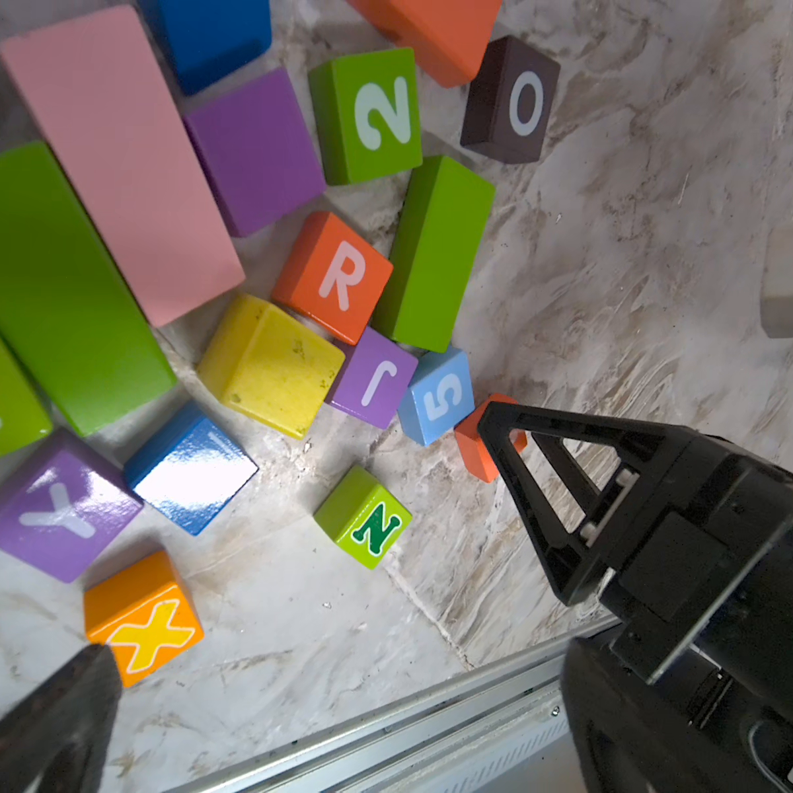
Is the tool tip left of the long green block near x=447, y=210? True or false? true
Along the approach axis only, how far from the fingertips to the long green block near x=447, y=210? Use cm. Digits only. 10.6
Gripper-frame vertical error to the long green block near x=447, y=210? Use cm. up: 7.7
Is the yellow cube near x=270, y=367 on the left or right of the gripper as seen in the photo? left
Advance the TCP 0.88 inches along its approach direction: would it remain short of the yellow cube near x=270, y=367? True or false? true
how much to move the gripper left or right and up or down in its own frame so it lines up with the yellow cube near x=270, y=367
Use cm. left: 1.9 / up: 4.3
